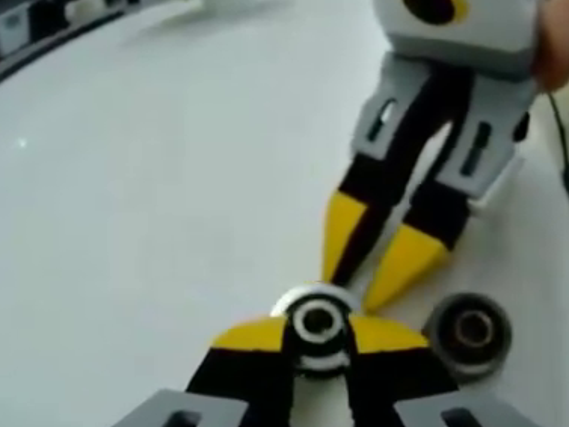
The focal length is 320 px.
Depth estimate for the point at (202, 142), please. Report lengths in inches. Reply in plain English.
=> From the viewpoint of this photo, the point at (202, 142) is 10.4 in away.
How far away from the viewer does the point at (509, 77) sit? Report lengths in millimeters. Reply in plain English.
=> In camera coordinates, the point at (509, 77) has a depth of 108 mm.
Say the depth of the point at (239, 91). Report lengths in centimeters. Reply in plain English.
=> Relative to the camera, the point at (239, 91) sits at a depth of 32.9 cm.
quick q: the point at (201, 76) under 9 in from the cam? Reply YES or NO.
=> NO.
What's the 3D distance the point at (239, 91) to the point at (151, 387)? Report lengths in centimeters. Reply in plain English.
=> From the point at (239, 91) to the point at (151, 387) it is 29.5 cm.
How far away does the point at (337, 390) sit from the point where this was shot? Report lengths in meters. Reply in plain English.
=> The point at (337, 390) lies at roughly 0.125 m from the camera.
